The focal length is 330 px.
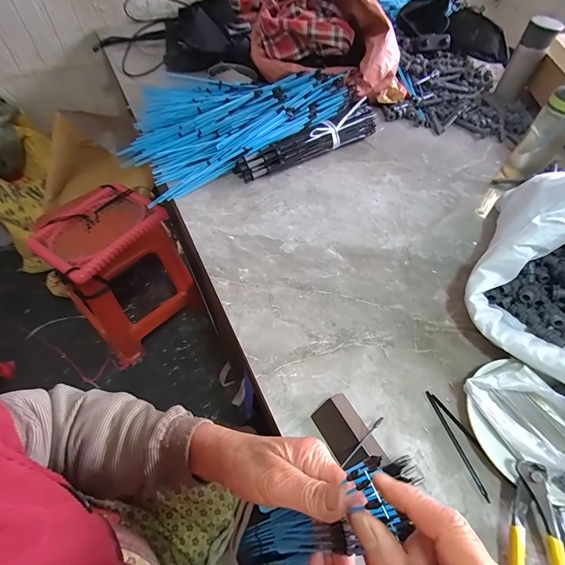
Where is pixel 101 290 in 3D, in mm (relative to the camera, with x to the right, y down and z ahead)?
(-547, 25, 988)

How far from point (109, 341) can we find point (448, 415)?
1.158 meters

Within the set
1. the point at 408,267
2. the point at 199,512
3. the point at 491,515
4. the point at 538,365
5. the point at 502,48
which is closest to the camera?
the point at 491,515

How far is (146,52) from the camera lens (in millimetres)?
1142

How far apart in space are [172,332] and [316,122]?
991mm

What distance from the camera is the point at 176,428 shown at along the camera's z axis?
11.95 inches

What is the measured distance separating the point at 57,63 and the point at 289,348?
4.339ft

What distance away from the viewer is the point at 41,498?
0.228 metres

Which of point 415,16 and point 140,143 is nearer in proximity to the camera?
point 140,143

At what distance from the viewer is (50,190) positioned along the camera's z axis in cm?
132.1

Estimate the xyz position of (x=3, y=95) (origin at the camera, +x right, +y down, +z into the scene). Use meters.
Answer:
(-0.952, -0.637, 1.114)

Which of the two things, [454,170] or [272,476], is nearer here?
[272,476]

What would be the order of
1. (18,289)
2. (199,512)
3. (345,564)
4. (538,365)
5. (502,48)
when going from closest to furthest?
(345,564) < (538,365) < (199,512) < (502,48) < (18,289)

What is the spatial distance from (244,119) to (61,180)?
99.0 cm

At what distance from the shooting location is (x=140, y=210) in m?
1.045

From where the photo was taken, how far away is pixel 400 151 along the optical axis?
76.7 cm

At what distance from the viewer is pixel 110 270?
38.57 inches

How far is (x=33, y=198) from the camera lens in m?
1.293

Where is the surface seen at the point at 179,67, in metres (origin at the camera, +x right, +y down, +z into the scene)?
(-0.298, -0.622, 0.946)

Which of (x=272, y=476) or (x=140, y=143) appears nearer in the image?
(x=272, y=476)

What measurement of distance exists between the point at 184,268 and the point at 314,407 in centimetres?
97.9

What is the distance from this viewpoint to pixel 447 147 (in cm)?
78.6

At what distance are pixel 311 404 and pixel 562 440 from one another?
28.9cm
